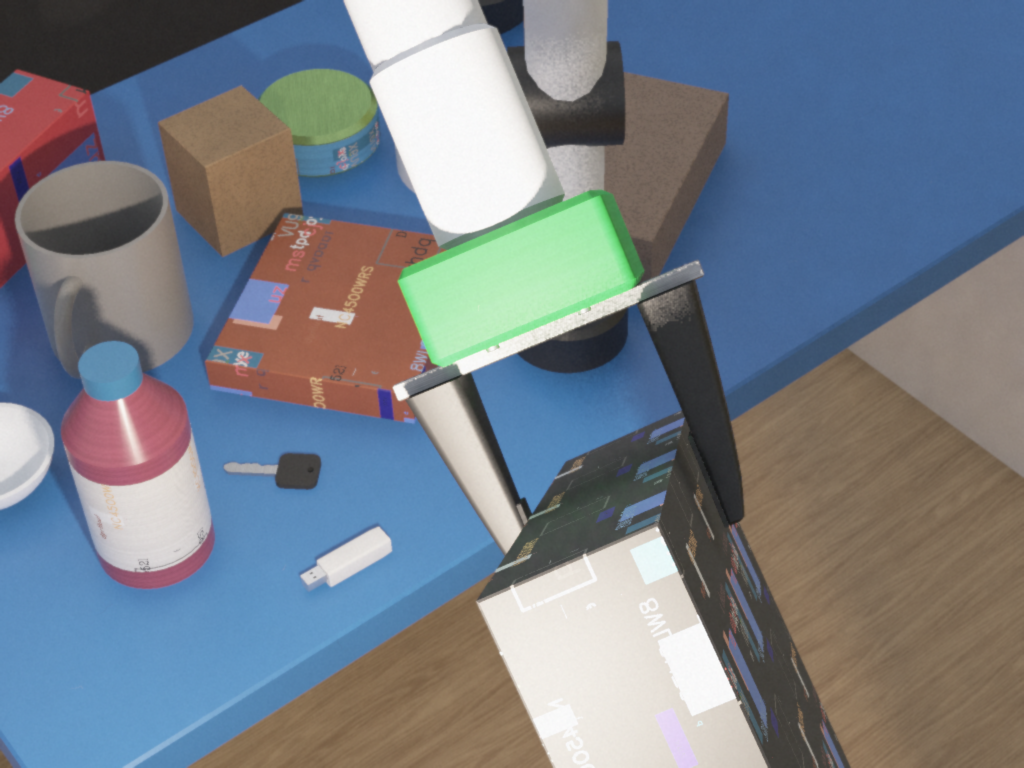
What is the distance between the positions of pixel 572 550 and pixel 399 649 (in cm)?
141.2

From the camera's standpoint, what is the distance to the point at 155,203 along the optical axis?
1.095 meters

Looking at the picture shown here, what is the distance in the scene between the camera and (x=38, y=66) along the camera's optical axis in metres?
1.583

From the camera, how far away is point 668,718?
0.509 meters

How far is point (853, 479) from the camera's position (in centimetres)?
205.9

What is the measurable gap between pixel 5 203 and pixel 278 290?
7.31 inches

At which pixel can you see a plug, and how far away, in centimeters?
(348, 559), 97.6 centimeters

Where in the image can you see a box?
[231,169]

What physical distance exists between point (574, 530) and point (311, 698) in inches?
53.41

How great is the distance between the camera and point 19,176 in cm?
114.0

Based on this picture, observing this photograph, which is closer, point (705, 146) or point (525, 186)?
point (525, 186)

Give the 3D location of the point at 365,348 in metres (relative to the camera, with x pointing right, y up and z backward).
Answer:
(-0.087, 0.021, -1.073)

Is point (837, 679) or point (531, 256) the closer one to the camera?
point (531, 256)

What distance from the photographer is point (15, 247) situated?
115.9 cm

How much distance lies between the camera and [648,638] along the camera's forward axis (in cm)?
50.7

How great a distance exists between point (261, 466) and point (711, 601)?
0.535 meters

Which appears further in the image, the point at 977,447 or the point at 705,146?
the point at 977,447

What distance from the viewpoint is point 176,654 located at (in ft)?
3.114

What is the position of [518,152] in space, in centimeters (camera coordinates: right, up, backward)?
(0.2, 7.9, -61.3)
